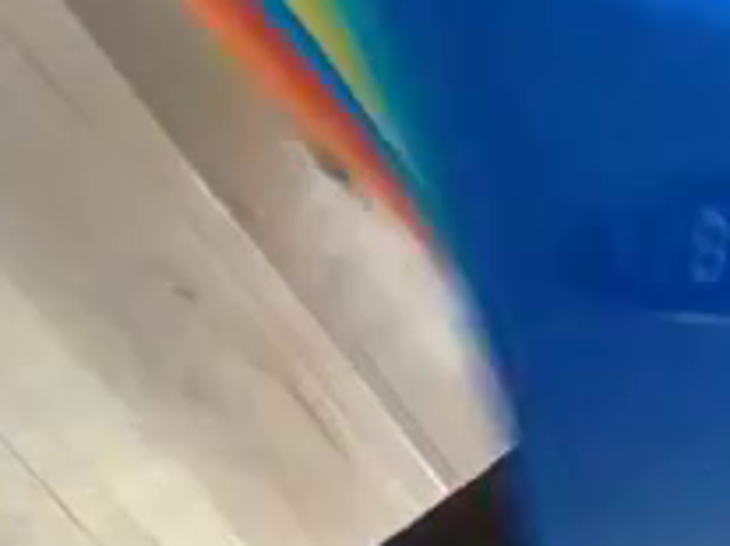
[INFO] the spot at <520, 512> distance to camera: 8.2cm.
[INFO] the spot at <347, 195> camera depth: 14.6cm.
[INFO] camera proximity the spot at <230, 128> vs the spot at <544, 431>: The spot at <544, 431>.
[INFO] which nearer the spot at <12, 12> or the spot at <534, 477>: The spot at <534, 477>.
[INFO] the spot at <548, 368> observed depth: 6.8cm.
